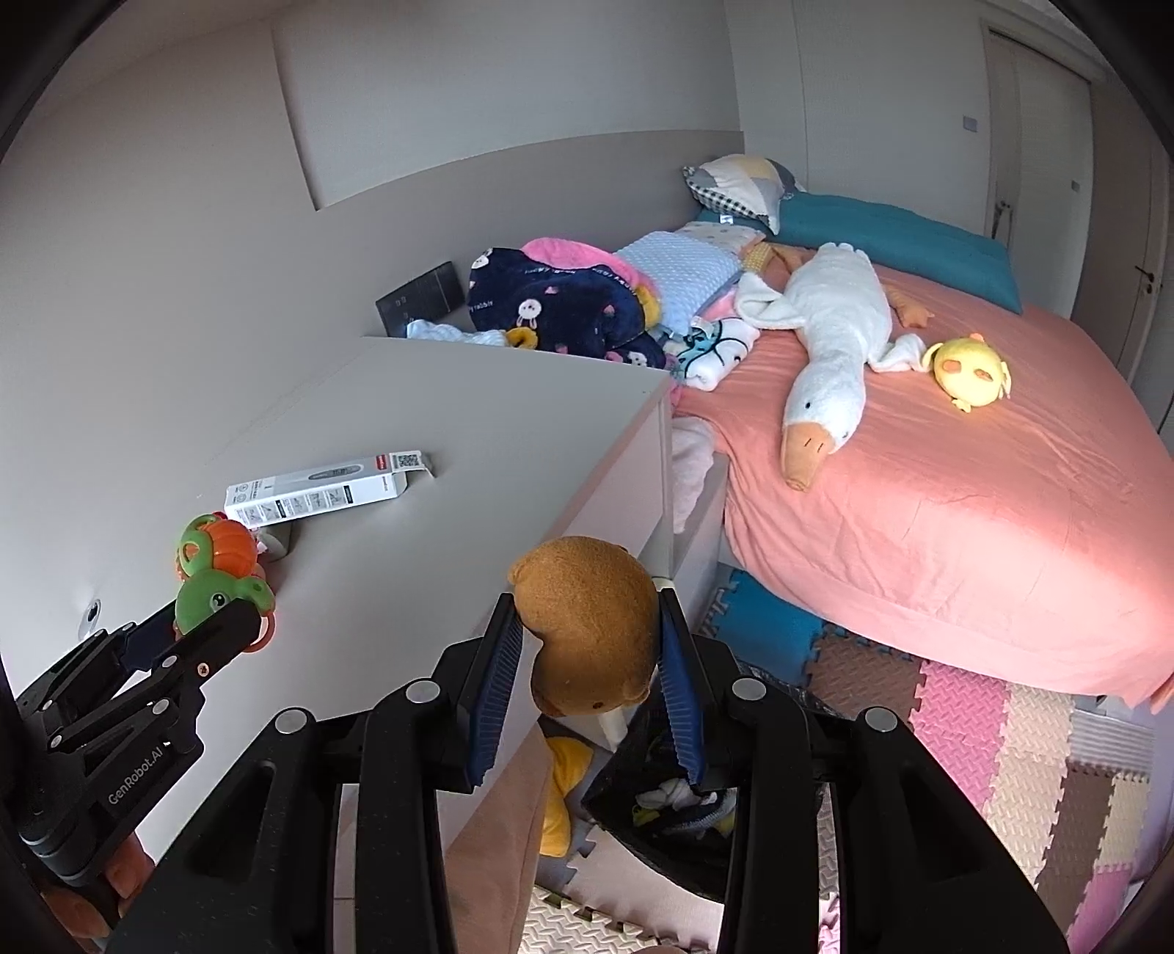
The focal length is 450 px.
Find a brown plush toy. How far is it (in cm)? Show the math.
Pixel: (585, 594)
Edges: (534, 635), (658, 609)
Size in pixels = √((658 − 534)² + (635 − 609)²) = 127 px
Real size ≈ 3.1 cm
Distance from the camera = focal length × real size ÷ size in pixels = 450 × 3.1 ÷ 127 = 11.0 cm
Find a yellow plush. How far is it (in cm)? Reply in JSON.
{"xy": [572, 756], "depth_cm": 80.5}
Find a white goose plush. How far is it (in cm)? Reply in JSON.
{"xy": [833, 303], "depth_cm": 79.8}
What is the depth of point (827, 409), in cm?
64.0
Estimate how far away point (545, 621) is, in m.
0.101
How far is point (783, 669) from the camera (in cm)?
88.5
